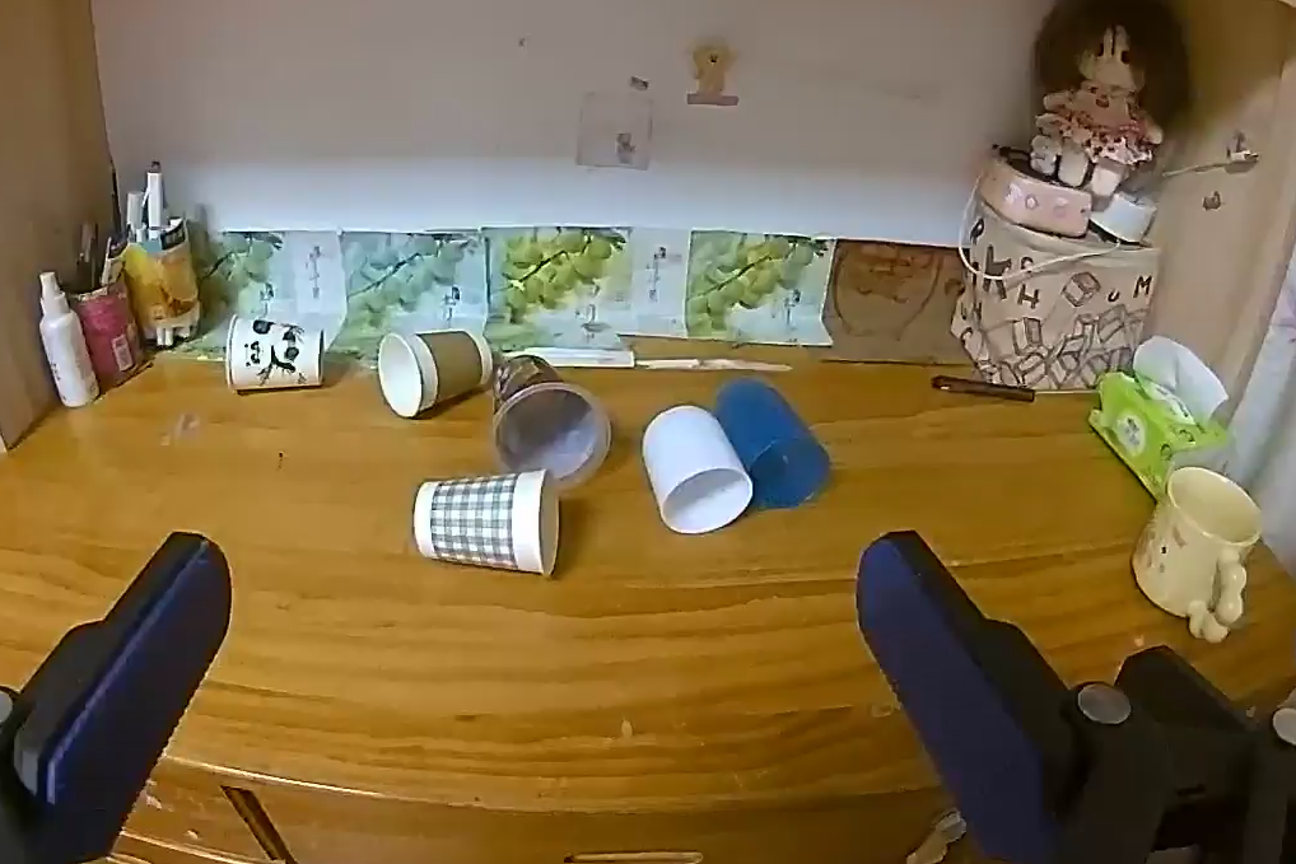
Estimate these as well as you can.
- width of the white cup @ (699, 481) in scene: 6.2 cm
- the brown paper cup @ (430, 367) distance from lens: 64.9 cm
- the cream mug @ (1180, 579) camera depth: 39.2 cm
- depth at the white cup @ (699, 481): 52.4 cm
